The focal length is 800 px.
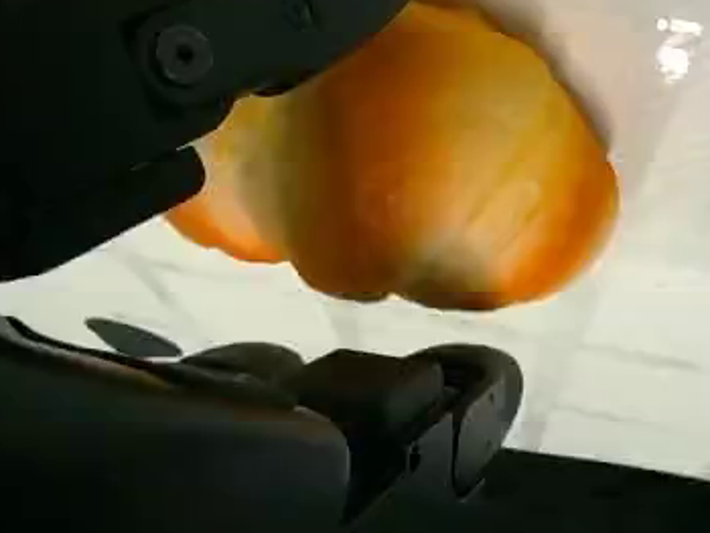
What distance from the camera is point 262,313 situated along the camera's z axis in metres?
0.342

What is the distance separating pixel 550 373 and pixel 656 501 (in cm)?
47.5

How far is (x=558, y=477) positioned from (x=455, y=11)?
66.1 centimetres

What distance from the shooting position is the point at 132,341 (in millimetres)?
441

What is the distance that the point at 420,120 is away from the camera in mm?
131

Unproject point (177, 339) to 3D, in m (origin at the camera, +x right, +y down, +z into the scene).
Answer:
(-0.093, 0.038, 0.421)

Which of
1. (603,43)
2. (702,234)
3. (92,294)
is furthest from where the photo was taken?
(92,294)

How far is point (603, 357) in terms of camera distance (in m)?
0.282

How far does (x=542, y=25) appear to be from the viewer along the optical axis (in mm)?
141

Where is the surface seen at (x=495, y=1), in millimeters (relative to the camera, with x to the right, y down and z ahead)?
(25, -47, 139)

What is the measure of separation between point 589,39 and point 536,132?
2.1cm

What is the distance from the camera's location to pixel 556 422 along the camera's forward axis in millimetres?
380

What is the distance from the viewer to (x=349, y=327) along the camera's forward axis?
325 mm

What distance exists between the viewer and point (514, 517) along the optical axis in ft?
2.388

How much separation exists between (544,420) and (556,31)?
0.892ft

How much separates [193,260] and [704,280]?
18.3 cm

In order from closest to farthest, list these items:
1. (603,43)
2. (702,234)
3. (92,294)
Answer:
1. (603,43)
2. (702,234)
3. (92,294)

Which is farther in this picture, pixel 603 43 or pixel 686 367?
pixel 686 367

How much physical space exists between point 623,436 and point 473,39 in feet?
0.946

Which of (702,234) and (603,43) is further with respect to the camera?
(702,234)

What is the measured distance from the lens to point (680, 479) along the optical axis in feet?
2.361

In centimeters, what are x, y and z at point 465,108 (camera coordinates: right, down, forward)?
(1.8, -2.6, 13.2)

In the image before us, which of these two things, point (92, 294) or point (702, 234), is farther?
point (92, 294)
